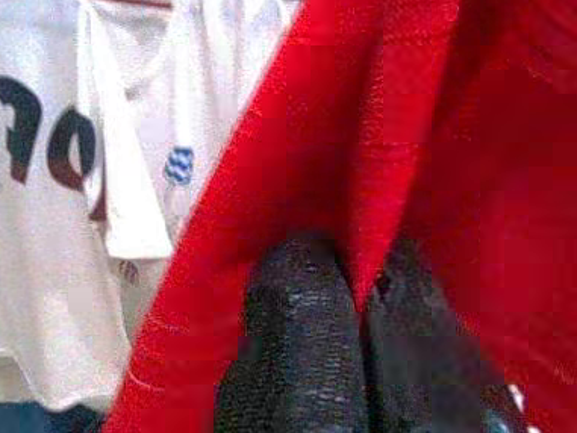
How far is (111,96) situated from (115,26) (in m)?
0.130

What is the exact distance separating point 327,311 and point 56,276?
0.648m

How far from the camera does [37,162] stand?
1.954 ft

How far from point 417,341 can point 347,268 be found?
14 mm

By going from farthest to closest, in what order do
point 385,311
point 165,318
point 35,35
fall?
point 35,35 > point 165,318 > point 385,311

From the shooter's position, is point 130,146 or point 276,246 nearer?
point 276,246

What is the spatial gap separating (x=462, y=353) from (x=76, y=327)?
70.1 centimetres

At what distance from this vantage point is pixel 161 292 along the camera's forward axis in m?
0.101

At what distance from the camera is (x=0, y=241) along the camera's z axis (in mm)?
671

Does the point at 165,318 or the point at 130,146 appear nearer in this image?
the point at 165,318

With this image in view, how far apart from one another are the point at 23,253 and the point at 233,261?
0.630 m

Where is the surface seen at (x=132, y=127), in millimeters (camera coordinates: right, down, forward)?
(-141, -81, 560)

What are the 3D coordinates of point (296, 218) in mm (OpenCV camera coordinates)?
(1, 0, 93)

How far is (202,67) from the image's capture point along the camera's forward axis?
0.622 m

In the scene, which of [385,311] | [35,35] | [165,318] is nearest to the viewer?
[385,311]

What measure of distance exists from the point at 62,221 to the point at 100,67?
0.580 ft

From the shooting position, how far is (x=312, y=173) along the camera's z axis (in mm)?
89

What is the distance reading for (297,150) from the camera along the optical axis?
86 mm

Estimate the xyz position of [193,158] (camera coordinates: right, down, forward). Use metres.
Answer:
(-0.104, -0.064, 0.675)

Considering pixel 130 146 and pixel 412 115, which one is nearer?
pixel 412 115

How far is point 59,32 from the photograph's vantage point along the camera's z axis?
52.1 centimetres

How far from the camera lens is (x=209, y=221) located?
92 mm

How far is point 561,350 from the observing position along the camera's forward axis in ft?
0.372
